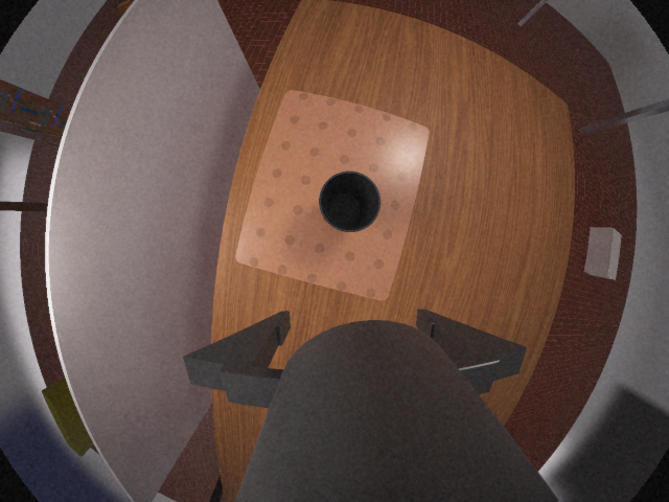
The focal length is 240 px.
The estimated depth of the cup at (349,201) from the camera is 44.7 cm.
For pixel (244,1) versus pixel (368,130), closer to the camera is pixel (368,130).
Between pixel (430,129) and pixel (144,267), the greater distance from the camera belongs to pixel (144,267).
